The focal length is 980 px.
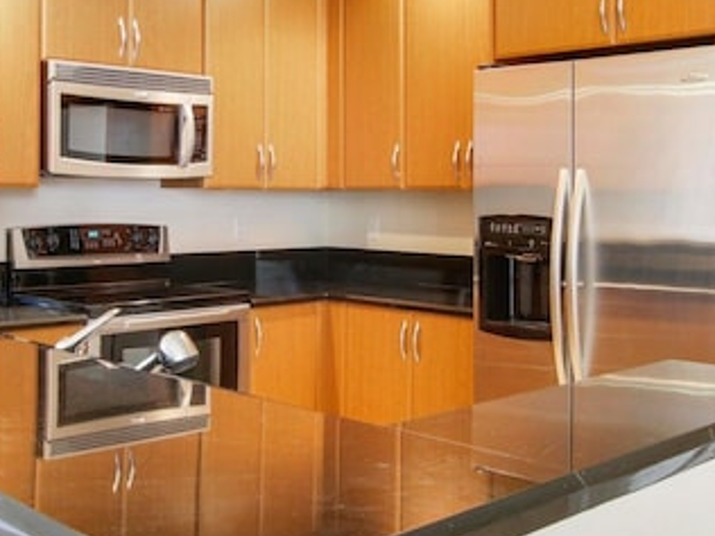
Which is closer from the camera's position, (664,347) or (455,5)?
(664,347)

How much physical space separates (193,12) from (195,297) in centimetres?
115

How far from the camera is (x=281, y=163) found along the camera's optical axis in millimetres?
4174

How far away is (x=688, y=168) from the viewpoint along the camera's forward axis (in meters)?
2.87

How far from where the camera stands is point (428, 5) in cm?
392

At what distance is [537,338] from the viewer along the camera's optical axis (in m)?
3.26

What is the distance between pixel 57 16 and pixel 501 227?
1.71 metres

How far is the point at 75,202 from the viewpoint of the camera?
12.4ft

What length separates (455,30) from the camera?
12.6 ft

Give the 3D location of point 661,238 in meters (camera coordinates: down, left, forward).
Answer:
(-0.09, -0.89, 2.93)

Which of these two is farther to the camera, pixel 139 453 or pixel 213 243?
pixel 213 243

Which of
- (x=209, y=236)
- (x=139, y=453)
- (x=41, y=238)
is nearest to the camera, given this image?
(x=139, y=453)

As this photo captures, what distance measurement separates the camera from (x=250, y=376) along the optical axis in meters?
3.75

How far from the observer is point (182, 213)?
4176 mm

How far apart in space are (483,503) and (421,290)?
3.50m

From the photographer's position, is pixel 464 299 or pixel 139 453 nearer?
pixel 139 453

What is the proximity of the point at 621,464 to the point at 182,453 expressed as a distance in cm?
43

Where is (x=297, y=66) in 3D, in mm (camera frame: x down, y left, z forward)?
(-879, 263, 4231)

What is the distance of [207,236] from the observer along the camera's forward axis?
427cm

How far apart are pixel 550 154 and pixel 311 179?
1.39 metres

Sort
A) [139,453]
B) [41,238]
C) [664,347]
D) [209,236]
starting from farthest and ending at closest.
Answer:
[209,236]
[41,238]
[664,347]
[139,453]

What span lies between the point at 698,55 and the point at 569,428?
2.07m

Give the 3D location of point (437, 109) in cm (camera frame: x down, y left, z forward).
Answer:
(-64, -32, 393)
